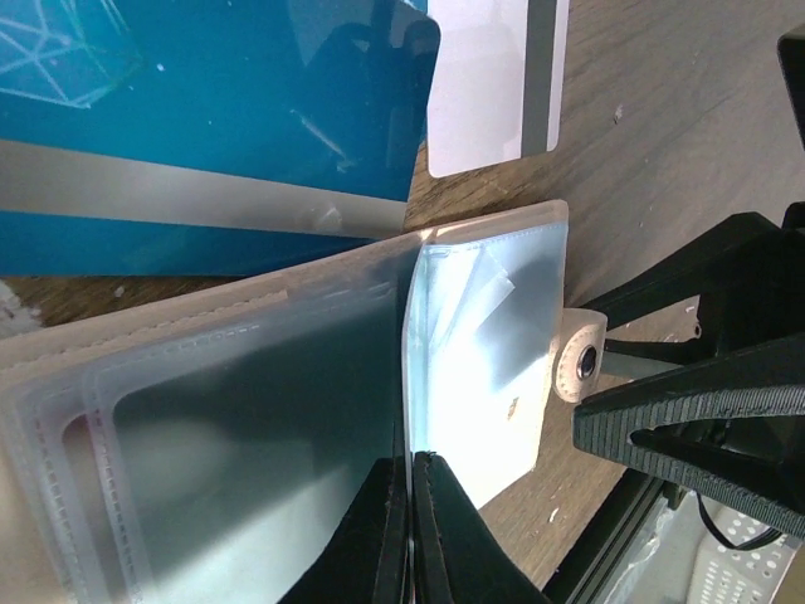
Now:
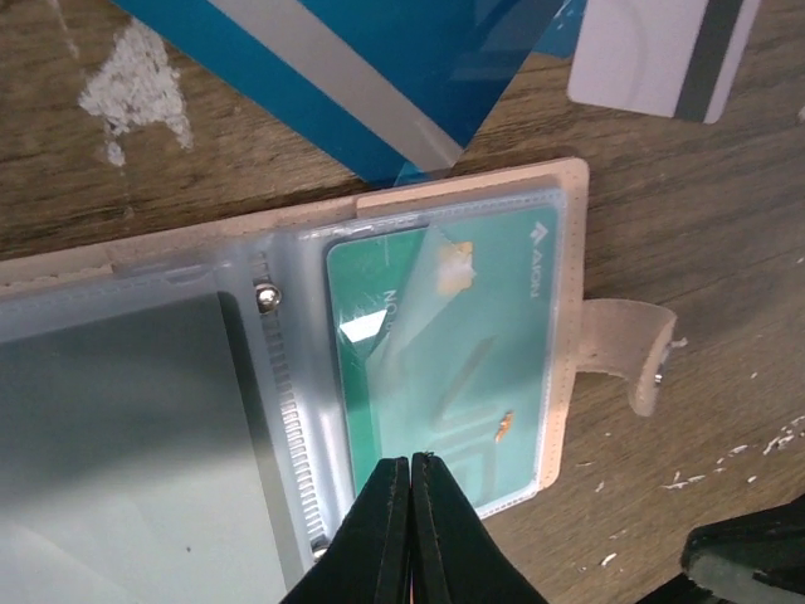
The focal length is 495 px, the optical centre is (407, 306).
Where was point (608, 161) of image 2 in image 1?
[476, 214]
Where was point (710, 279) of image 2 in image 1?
[579, 270]
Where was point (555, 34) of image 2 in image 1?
[405, 128]
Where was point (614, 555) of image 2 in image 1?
[557, 509]
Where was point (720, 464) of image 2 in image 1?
hidden
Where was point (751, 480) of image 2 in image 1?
hidden
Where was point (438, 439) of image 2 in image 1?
hidden
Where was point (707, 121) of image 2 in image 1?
[549, 148]
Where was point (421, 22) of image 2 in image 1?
[279, 166]
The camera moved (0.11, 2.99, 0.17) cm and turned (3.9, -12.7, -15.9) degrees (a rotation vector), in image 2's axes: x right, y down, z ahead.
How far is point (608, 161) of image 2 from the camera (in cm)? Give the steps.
Same point in image 1: (476, 214)
Lens distortion: small
With the camera's turn undone = (476, 214) rotated by (-3.9, 12.7, 15.9) degrees = (611, 283)
Disparity in y = 283 − 161 = 122 px
Pixels from centre = 283 − 306 = -23 px
Depth = (focal length × move down − pixels from centre × move ahead) / disparity = (495 × 2.99 − (-23) × 0.17) / 122 = (1480.05 − (-3.91)) / 122 = 1483.96 / 122 = 12.2 cm
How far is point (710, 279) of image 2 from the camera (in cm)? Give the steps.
Same point in image 1: (579, 270)
Lens distortion: small
With the camera's turn undone = (579, 270) rotated by (-3.9, 12.7, 15.9) degrees = (712, 372)
Disparity in y = 372 − 279 = 93 px
Pixels from centre = 372 − 306 = 66 px
Depth = (focal length × move down − pixels from centre × move ahead) / disparity = (495 × 2.99 − 66 × 0.17) / 93 = (1480.05 − 11.22) / 93 = 1468.83 / 93 = 15.8 cm
